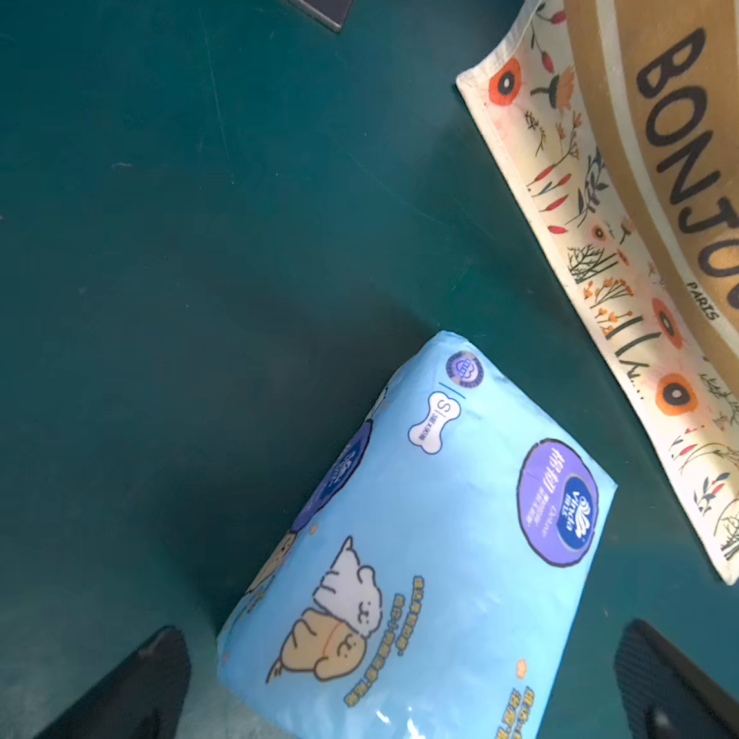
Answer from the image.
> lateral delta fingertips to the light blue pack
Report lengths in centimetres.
Left 0.3 cm
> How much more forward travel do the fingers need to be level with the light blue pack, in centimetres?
About 1.9 cm
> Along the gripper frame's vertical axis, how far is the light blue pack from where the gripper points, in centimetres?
Down 3.2 cm
